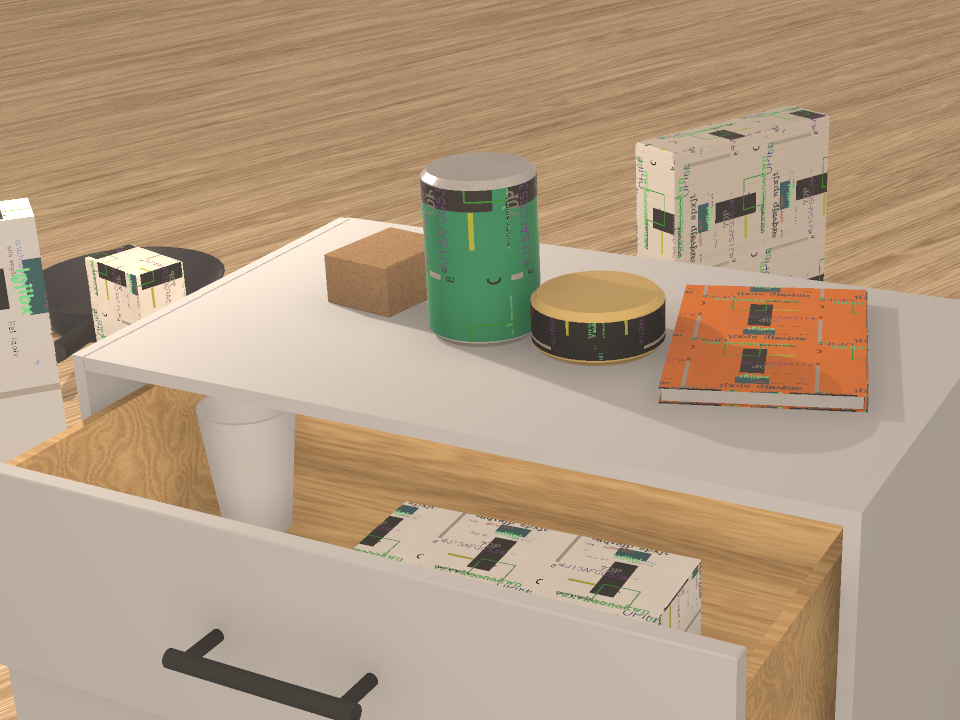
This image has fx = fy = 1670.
Distance (the can at (598, 318), the cup at (250, 460)) = 0.9 feet
the can at (598, 318) camera distance = 3.3 feet
the spot at (92, 326) or the book at (769, 349) nearer camera = the book at (769, 349)
the spot at (908, 294)–the book at (769, 349) distance = 0.5 feet
